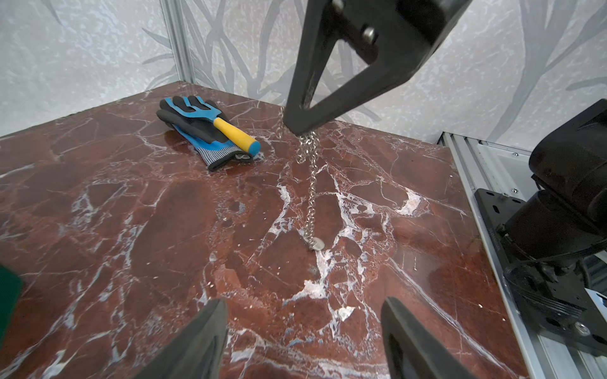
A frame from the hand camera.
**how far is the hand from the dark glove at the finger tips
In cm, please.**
33.1 cm.

